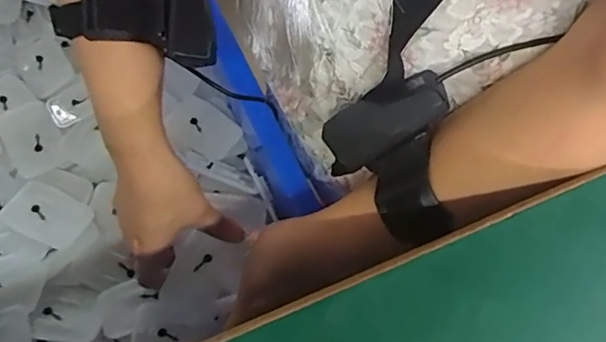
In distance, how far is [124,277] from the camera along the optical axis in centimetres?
48.3

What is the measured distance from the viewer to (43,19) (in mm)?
571

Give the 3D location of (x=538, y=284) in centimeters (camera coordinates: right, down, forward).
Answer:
(22.7, 10.8, 50.8)

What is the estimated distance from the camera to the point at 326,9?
304mm

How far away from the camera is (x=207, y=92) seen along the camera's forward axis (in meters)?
0.529

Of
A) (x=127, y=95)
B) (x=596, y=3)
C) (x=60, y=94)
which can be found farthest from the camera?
(x=60, y=94)

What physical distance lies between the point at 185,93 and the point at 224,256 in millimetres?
170

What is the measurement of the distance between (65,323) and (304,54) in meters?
0.300

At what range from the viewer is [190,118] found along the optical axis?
515 mm

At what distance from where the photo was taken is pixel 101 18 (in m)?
0.343

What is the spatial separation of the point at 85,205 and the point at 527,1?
0.389 m

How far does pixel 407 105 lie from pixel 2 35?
465 millimetres

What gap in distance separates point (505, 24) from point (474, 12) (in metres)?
0.018

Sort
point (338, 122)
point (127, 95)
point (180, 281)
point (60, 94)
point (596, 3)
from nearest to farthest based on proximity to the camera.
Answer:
point (596, 3)
point (338, 122)
point (127, 95)
point (180, 281)
point (60, 94)

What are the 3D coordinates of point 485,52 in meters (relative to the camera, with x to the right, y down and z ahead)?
(0.099, -0.064, 0.282)

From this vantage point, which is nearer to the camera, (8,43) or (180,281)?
(180,281)

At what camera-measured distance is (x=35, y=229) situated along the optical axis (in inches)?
18.36

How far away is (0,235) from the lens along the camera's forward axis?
45.9 cm

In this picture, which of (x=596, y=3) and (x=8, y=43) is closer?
(x=596, y=3)

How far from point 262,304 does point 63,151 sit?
0.787ft

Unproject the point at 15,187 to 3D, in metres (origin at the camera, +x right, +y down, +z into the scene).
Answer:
(-0.245, 0.014, 0.478)

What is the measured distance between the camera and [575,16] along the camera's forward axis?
0.888 feet

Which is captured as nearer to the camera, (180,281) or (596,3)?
(596,3)
